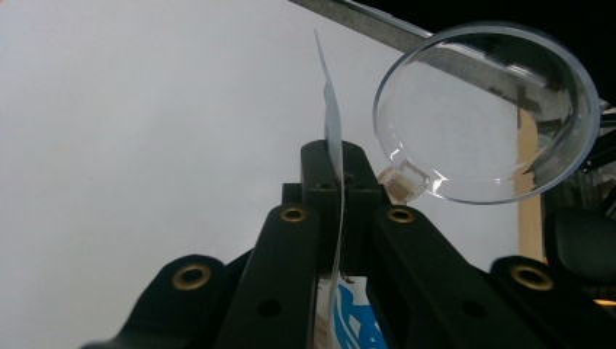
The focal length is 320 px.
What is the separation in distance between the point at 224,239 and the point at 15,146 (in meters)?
0.162

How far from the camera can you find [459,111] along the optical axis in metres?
0.347

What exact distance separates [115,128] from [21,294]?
124 millimetres

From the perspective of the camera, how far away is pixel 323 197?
0.091 metres

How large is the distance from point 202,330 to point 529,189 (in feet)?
0.448

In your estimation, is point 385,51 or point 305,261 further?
point 385,51

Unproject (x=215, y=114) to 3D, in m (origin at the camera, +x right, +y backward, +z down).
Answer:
(-0.079, -0.271, -0.052)

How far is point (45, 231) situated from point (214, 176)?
0.370 feet

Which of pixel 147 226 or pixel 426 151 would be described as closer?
pixel 147 226

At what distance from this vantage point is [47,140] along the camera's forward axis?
0.751 ft

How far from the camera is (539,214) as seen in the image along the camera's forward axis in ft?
1.031

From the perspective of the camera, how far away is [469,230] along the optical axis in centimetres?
28.4

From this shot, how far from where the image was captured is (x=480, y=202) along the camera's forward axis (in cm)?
14.3

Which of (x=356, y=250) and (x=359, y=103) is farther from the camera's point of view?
(x=359, y=103)

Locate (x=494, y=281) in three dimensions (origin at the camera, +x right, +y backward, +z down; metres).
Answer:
(0.037, -0.062, 0.021)

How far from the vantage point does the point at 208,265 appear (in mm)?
64

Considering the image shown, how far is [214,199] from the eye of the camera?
240mm

